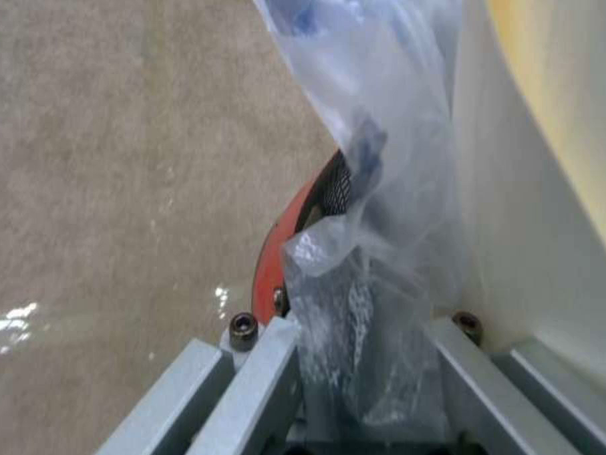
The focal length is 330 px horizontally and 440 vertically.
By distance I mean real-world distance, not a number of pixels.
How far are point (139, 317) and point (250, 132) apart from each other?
327mm

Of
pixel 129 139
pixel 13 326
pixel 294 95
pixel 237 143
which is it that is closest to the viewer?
pixel 13 326

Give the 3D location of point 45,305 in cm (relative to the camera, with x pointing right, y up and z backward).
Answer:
(-32.1, -7.3, -40.2)

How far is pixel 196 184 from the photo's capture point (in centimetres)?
54.6

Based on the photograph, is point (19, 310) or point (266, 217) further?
point (266, 217)

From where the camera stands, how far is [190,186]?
0.542 meters

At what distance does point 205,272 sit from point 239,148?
0.204 metres

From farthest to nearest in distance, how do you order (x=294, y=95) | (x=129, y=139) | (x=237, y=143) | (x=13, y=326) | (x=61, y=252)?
(x=294, y=95) > (x=237, y=143) > (x=129, y=139) > (x=61, y=252) > (x=13, y=326)

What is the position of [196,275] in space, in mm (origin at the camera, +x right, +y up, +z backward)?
(-159, -53, -484)

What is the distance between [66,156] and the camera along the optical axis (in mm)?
486

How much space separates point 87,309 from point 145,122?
0.845 feet

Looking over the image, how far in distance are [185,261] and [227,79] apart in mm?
326

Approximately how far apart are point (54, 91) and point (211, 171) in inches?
10.30

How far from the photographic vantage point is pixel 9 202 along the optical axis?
0.435 metres

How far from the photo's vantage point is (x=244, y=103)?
0.663m

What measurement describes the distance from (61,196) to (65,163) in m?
0.044

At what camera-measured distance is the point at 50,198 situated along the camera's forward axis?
45.4 centimetres

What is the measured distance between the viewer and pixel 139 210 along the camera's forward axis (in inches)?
19.43

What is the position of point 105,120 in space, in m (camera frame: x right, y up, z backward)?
(-0.325, 0.132, -0.532)

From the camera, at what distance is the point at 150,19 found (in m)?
0.660

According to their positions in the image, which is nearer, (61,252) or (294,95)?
(61,252)

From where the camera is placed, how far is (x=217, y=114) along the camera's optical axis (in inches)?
24.66
